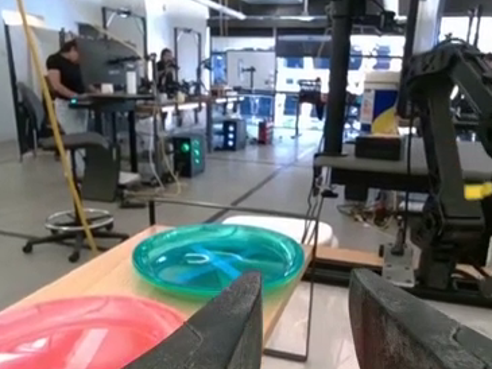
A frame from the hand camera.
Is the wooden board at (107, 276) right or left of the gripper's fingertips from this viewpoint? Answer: Left
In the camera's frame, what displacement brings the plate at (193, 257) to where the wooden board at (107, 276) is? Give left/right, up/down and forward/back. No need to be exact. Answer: 7 centimetres to the left, 1 centimetre down and 3 centimetres back
